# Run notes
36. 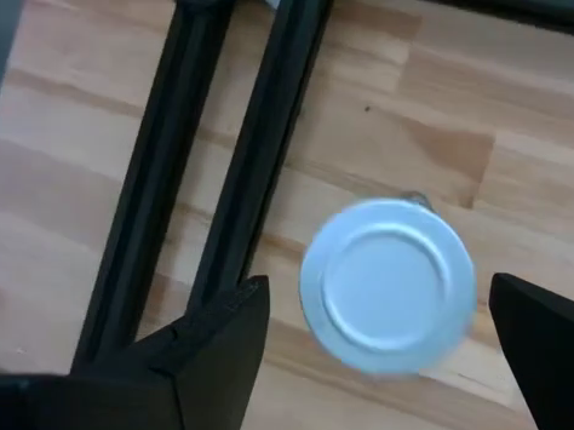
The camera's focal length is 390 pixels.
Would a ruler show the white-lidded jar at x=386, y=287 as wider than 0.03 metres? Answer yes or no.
yes
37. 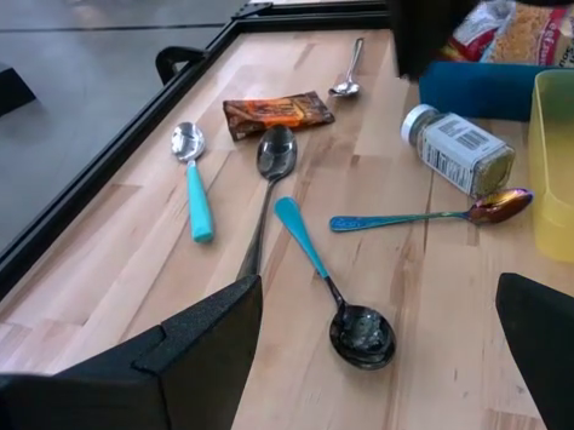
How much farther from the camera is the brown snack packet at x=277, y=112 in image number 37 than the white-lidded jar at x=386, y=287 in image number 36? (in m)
0.37
